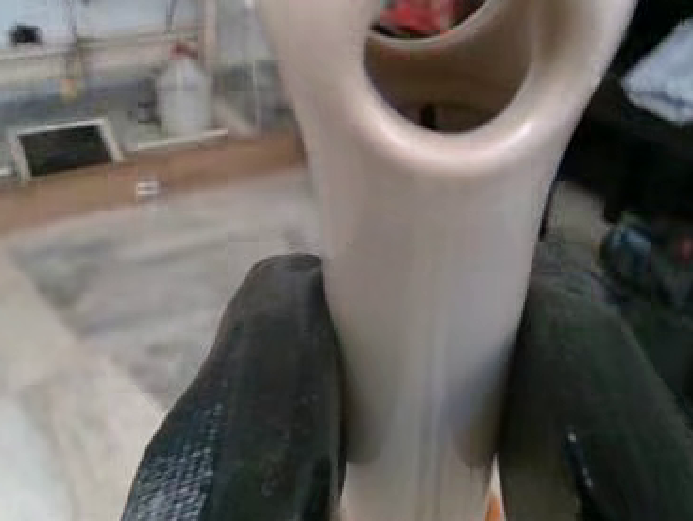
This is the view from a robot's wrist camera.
nearest pick (the spot at (0, 508), the spot at (508, 491))	the spot at (508, 491)
real distance the spot at (508, 491) to the spot at (0, 508)	1.155 meters
the spot at (456, 353) camera range	0.076 meters
sensor-to-spot at (629, 274) distance	1.135 meters
the spot at (522, 435) range from camera	0.078 meters
the spot at (563, 382) z-depth	0.071 meters
camera range to the spot at (431, 70)	0.075 meters
